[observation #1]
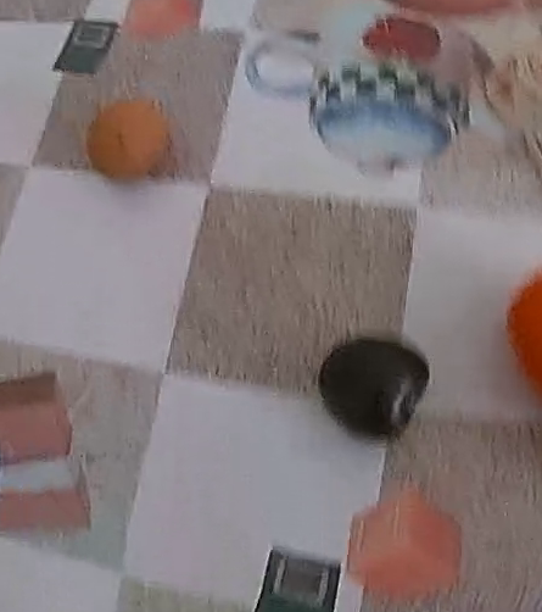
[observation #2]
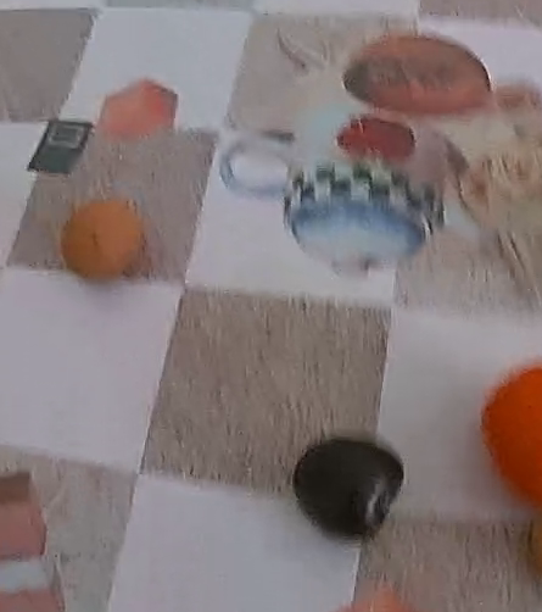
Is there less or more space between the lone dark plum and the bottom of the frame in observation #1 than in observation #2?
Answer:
more
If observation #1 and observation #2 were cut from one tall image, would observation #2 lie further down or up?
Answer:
up
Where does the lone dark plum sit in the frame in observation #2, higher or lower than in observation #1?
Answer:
lower
